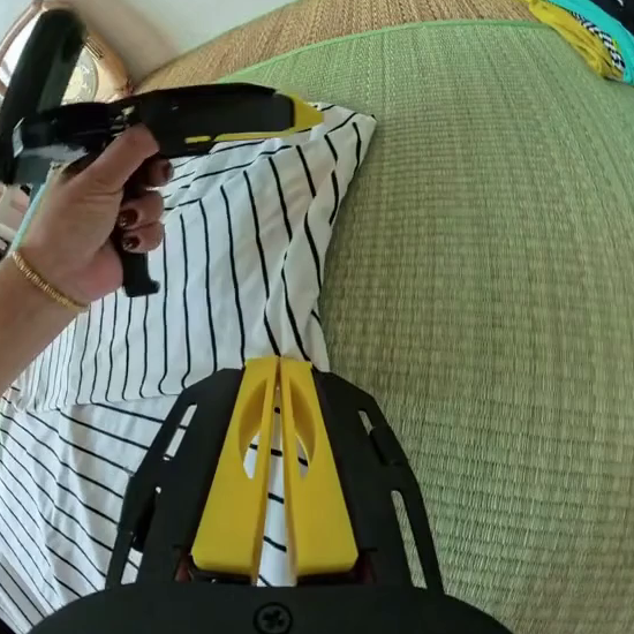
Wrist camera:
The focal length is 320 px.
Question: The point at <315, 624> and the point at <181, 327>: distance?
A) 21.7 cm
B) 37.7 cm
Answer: A

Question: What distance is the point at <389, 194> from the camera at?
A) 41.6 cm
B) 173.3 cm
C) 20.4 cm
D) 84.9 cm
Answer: C

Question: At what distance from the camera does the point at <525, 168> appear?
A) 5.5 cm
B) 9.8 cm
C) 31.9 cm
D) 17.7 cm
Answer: D

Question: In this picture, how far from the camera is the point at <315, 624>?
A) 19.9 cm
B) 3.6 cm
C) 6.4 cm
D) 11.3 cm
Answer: B

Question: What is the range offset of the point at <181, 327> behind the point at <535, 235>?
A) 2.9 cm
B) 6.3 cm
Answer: B

